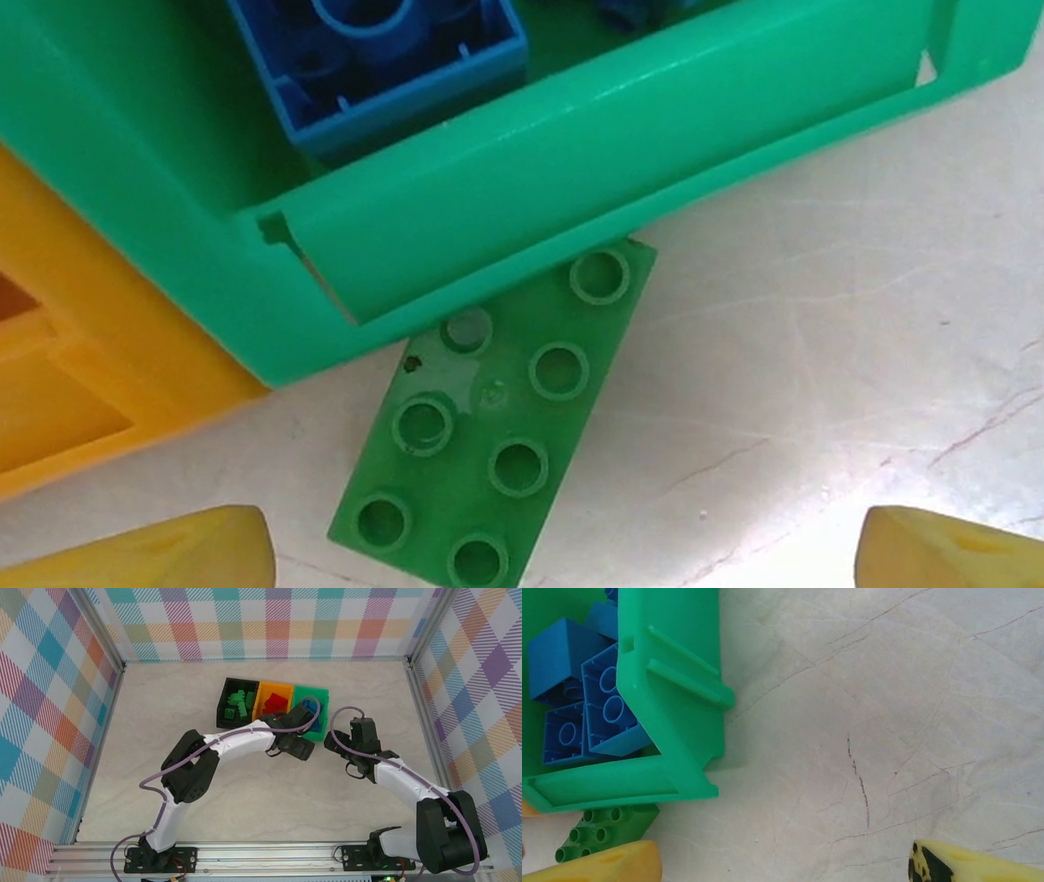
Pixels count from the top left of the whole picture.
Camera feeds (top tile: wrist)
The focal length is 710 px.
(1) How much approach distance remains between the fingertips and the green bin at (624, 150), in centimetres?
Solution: 2.4 centimeters.
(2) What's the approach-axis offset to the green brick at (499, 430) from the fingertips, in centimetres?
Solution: 2.7 centimeters.
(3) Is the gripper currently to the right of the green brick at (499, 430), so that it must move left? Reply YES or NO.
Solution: YES.
